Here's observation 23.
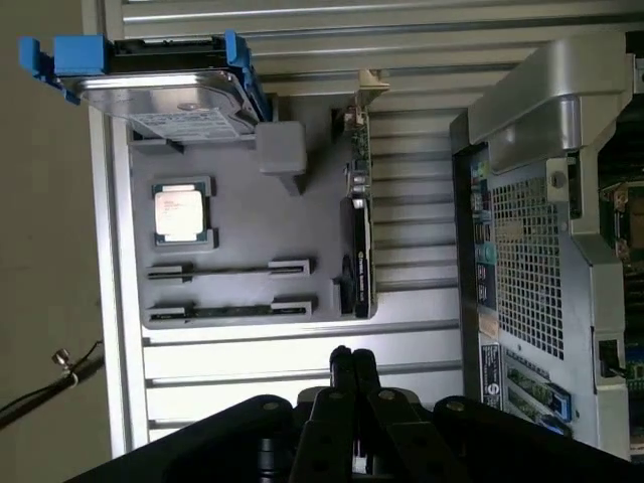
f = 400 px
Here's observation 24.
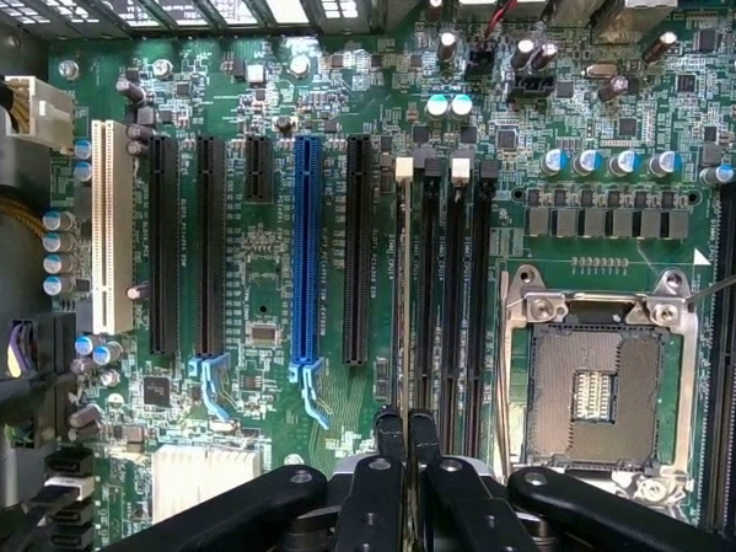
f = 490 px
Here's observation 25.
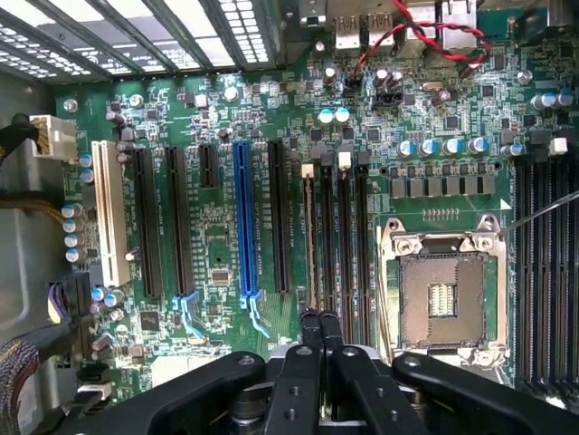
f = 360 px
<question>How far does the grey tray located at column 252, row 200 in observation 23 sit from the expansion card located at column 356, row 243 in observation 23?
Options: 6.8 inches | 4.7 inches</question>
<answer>4.7 inches</answer>
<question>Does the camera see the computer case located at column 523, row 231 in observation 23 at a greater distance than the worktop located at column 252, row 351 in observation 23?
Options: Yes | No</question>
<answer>No</answer>
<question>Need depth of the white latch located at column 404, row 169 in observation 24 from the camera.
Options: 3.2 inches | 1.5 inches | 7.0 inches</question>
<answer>7.0 inches</answer>
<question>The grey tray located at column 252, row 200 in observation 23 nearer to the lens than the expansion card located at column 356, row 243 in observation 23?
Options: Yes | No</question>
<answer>No</answer>
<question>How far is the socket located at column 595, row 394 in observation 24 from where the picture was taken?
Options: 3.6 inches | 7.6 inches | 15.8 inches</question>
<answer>7.6 inches</answer>
